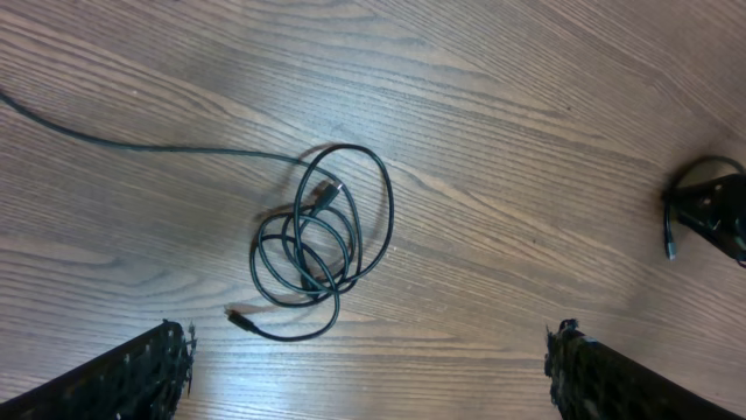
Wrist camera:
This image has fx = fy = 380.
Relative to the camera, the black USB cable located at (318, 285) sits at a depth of 0.359 m.
